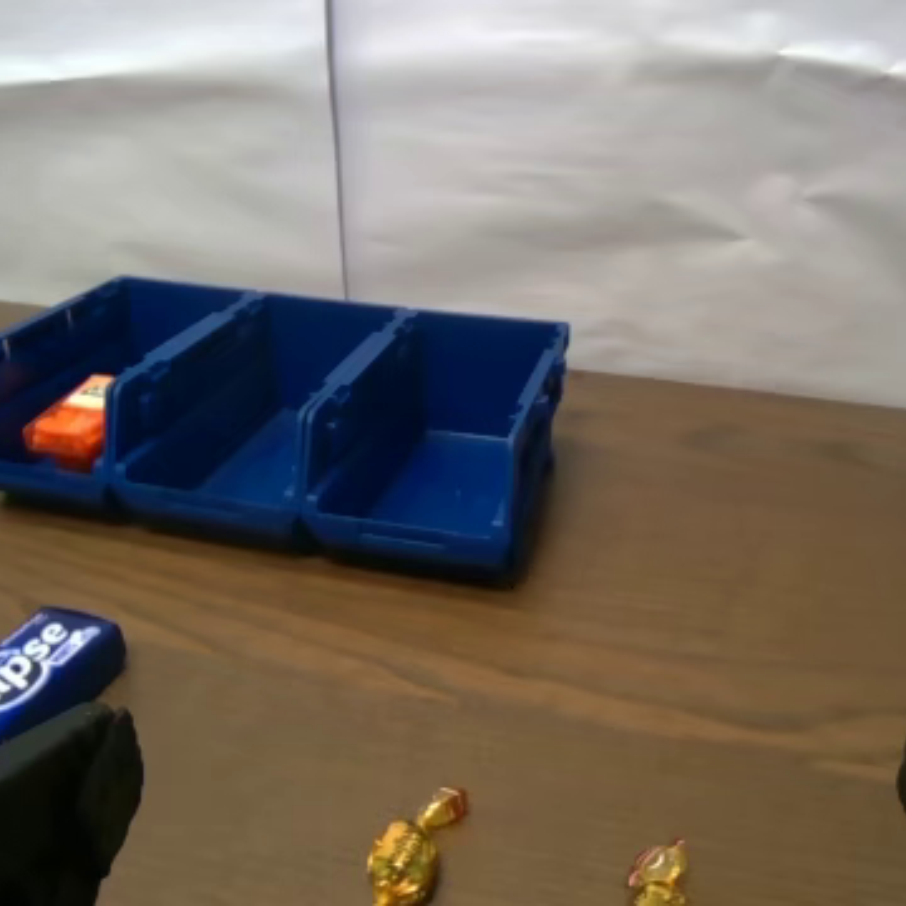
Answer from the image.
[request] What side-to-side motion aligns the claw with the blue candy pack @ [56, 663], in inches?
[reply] It's 7.0 inches to the left.
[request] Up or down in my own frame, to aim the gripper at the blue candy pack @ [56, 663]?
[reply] Move down.
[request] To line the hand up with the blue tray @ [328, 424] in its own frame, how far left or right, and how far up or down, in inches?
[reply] Move 3.8 inches to the left and 3.6 inches down.
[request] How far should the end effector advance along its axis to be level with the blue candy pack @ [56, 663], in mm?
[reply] 154 millimeters along the approach axis.
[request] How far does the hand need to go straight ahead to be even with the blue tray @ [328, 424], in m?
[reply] Looks like 0.266 meters.
